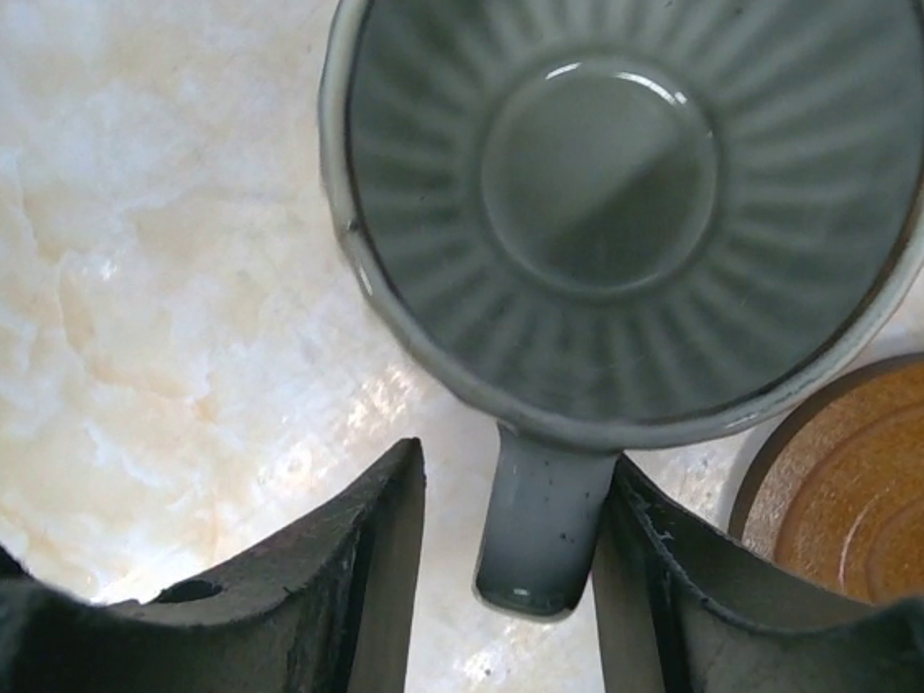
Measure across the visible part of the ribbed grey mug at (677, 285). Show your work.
Physical span ≈ 7.3 cm
Edge pixels: (361, 285), (908, 285)
Span in pixels = 908 - 361 = 547 px
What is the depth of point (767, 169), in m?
0.14
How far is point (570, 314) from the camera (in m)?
0.16
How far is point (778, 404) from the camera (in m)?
0.10
